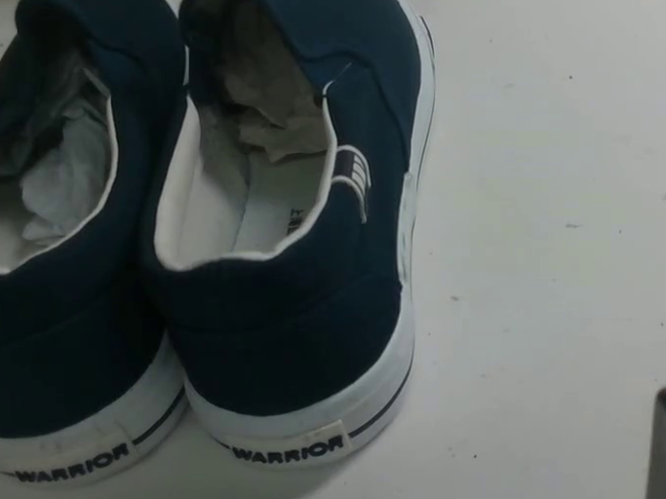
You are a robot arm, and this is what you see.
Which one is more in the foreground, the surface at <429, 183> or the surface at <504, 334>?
The surface at <504, 334>

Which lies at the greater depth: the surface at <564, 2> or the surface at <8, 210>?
The surface at <564, 2>

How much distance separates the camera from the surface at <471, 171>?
0.350 m

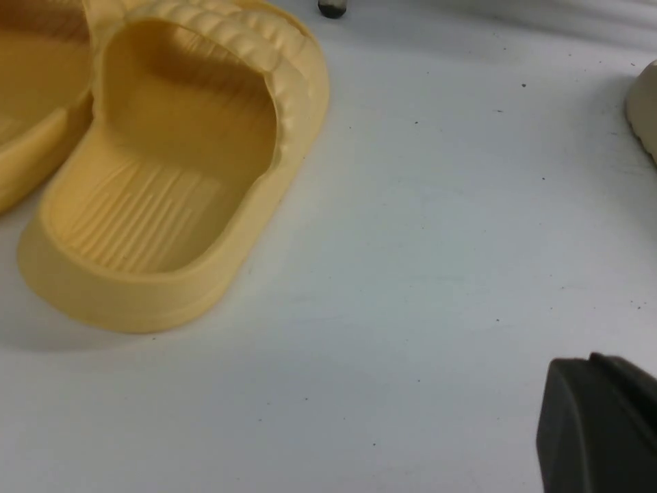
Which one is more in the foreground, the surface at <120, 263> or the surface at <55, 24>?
The surface at <120, 263>

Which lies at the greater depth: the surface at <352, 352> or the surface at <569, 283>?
The surface at <569, 283>

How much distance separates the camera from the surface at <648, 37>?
0.526 m

